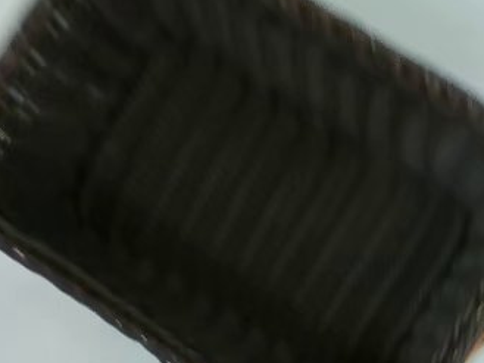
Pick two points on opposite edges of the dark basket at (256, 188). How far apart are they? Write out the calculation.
True size ≈ 29.8 cm
Opposite edges: (9, 43), (482, 334)
Size in pixels = √((482 - 9)² + (334 - 43)²) = 555 px
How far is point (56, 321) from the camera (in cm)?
62.5
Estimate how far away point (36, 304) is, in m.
0.630
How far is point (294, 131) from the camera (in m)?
0.593
